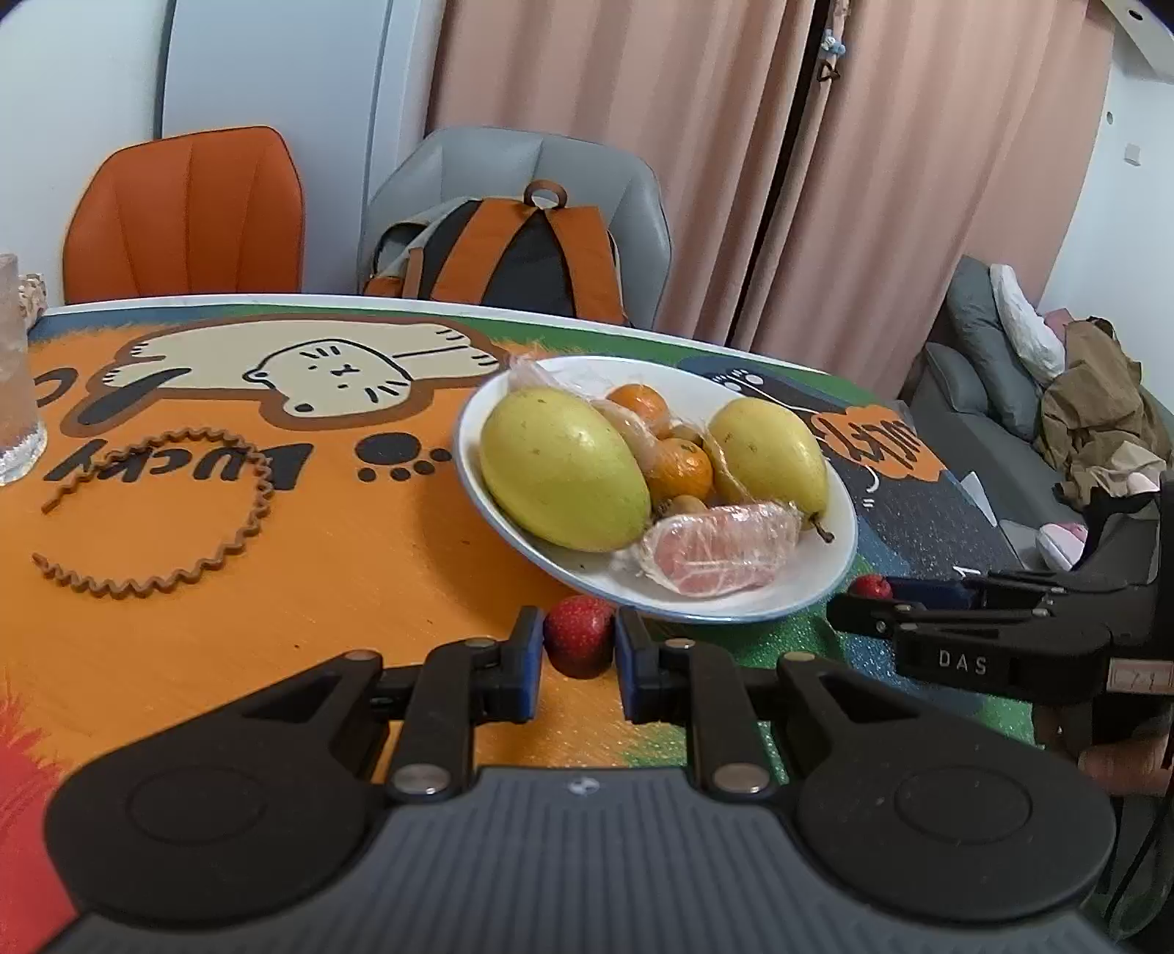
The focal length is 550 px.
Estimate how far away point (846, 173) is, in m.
1.307
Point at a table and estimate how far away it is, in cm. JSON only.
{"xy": [221, 529], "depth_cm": 21.9}
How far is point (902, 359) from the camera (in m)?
1.804
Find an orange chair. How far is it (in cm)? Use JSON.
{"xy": [188, 213], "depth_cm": 71.0}
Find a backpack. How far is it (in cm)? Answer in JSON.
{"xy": [507, 250], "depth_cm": 68.8}
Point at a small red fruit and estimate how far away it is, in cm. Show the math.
Pixel: (578, 635)
Opposite edges: (578, 679), (580, 595)
Apparent span = √((580 - 578)² + (679 - 595)²) = 84 px
Physical span ≈ 2.2 cm
Distance = focal length · physical span / apparent span = 550 · 2.2 / 84 = 14.4 cm
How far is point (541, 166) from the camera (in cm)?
77.5
